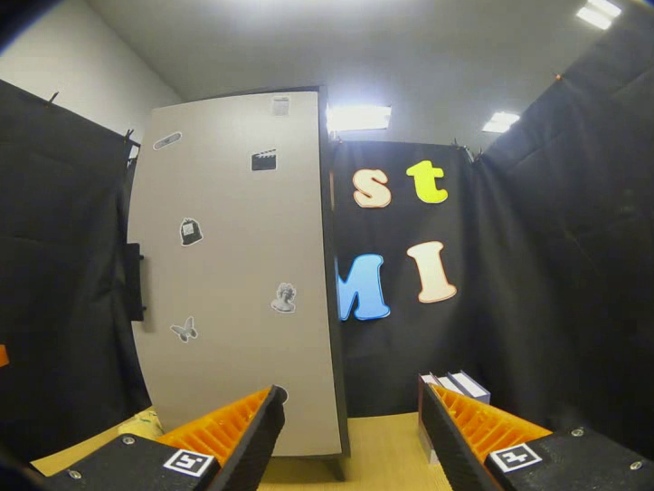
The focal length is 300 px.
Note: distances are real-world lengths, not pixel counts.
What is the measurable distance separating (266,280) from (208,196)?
0.071 meters

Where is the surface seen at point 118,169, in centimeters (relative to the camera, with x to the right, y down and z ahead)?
(-40.7, -17.1, 43.9)

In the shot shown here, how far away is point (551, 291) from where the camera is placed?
275 mm

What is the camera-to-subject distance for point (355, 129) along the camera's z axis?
3.309 ft

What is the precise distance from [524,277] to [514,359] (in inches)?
5.10

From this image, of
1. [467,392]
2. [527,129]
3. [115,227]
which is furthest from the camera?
[115,227]

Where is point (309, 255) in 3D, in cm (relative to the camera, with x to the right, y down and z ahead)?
(-1.0, 0.7, 16.7)

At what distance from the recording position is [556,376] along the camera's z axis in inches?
9.25

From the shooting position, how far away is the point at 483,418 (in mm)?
83

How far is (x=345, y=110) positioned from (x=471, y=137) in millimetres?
587

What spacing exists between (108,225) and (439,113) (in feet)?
3.543

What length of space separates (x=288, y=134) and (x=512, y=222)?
0.350 meters

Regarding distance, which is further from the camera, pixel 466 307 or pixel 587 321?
pixel 466 307

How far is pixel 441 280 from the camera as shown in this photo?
0.412 metres

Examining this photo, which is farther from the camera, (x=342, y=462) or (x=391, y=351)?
(x=391, y=351)

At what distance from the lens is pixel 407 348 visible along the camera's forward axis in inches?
14.97

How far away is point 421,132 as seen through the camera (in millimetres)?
1074

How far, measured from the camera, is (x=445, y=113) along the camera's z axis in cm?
91.5

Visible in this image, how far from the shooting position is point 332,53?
0.636 m

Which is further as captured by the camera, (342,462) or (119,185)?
(119,185)

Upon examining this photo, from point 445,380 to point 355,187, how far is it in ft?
1.168

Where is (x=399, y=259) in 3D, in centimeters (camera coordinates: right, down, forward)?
(11.0, 2.4, 42.9)

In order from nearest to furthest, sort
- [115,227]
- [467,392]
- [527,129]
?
[467,392], [527,129], [115,227]
